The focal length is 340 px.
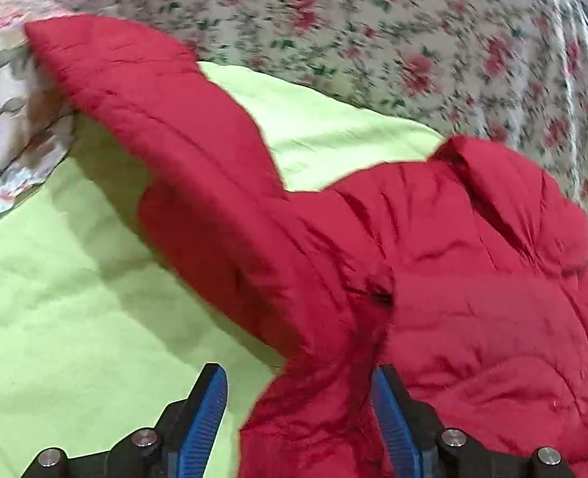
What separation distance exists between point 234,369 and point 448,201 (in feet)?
0.666

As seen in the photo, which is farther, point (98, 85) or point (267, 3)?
point (267, 3)

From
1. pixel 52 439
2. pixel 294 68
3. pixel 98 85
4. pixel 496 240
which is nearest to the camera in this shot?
pixel 52 439

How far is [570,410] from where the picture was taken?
0.440ft

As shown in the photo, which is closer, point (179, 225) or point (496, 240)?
point (179, 225)

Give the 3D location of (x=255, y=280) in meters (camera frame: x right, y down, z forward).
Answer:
(-0.015, 0.016, 0.135)

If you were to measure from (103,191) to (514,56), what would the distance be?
1.469 feet

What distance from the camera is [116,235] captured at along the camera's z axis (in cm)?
20.6

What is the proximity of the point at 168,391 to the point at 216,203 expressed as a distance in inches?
4.02

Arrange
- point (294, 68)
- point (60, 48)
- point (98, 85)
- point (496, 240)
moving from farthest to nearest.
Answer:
1. point (294, 68)
2. point (496, 240)
3. point (60, 48)
4. point (98, 85)

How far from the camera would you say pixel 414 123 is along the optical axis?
0.363 m

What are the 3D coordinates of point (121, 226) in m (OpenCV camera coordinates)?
(-0.116, -0.011, 0.211)

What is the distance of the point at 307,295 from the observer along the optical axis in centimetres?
13.5

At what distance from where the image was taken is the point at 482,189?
27.1 centimetres

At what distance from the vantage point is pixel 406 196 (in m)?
0.249

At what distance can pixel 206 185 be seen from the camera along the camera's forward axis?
133 millimetres

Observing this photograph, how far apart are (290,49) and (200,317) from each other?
1.010 feet

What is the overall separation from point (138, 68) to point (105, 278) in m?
0.128

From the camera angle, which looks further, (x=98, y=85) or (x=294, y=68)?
(x=294, y=68)

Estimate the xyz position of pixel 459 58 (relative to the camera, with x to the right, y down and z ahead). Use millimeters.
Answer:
(187, -216, 323)

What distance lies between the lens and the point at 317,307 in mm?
137

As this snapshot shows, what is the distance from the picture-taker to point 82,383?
5.65 inches

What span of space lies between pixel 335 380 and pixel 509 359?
0.322 feet
